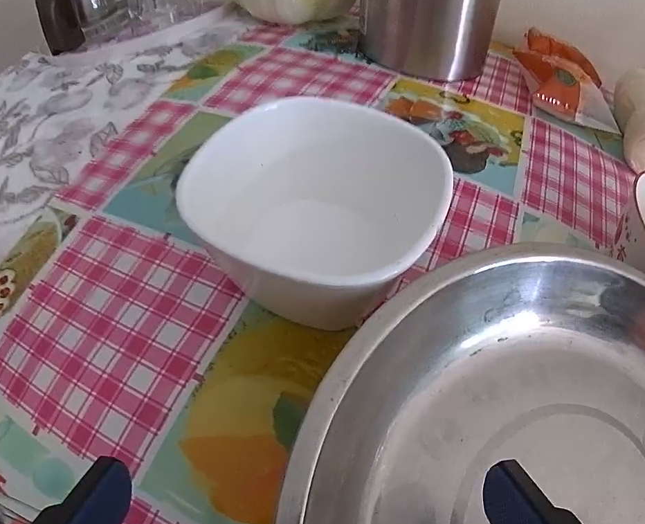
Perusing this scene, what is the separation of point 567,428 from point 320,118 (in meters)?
0.186

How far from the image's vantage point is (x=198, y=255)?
22.7 cm

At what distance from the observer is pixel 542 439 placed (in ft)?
0.475

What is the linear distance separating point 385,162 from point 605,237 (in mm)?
172

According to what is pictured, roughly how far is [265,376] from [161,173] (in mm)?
161

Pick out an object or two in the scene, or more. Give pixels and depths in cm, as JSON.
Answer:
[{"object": "steel plate", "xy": [539, 437], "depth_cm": 14.5}, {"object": "square white bowl", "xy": [318, 208], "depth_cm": 24.4}]

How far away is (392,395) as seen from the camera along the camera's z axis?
0.145 meters

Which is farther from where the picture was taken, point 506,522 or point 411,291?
point 411,291

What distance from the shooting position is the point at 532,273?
16.2cm

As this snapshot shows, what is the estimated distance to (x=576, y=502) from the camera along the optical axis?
5.04 inches

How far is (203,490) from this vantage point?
0.154 meters

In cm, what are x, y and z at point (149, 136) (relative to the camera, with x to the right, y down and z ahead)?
(-12.7, -9.9, 29.3)

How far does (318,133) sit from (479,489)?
18.2cm

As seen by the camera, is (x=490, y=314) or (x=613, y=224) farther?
(x=613, y=224)

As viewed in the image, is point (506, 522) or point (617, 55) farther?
point (617, 55)

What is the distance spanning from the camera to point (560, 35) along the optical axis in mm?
416

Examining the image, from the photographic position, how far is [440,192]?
0.576 ft

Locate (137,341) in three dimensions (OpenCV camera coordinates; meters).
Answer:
(-0.092, 0.037, 0.194)
